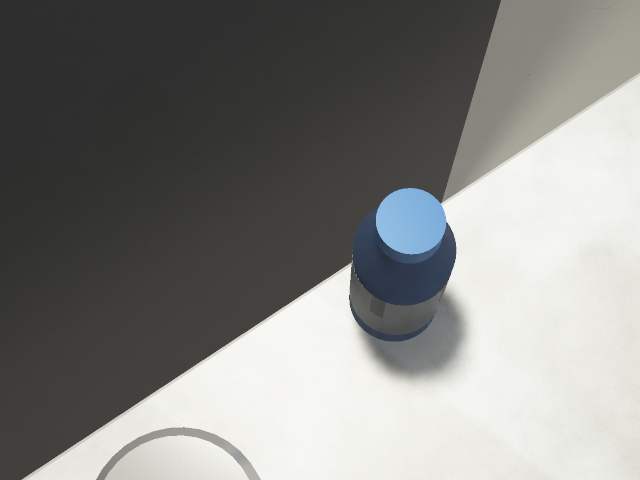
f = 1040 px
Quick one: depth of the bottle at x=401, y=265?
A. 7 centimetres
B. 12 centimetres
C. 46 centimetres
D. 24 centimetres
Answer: C.
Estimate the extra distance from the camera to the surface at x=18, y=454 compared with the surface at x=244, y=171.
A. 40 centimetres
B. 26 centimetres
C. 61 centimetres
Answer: B.
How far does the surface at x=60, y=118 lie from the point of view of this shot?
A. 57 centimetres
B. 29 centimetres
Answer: A.
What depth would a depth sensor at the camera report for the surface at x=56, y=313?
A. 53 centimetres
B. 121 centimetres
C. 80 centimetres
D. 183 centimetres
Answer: C.
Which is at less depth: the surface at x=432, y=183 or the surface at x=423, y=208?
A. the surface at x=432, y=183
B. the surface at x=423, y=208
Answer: B.
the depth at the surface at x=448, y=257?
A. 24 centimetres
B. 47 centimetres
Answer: B.
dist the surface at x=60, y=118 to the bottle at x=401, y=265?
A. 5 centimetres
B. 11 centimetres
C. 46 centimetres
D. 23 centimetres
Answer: D.
